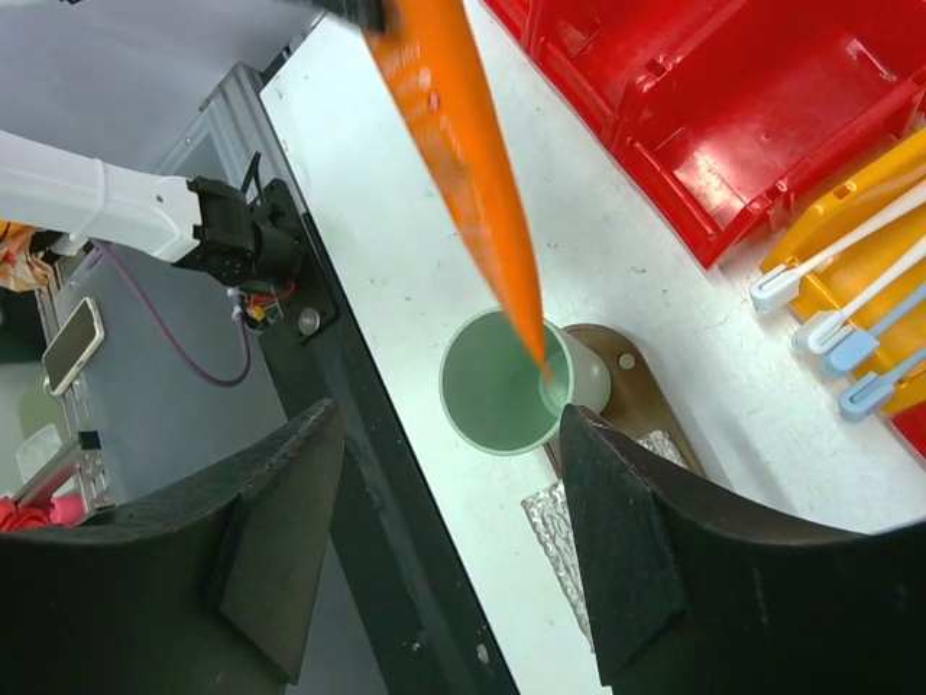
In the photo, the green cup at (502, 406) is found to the right of the gripper.
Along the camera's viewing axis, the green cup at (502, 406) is 400 millimeters out.
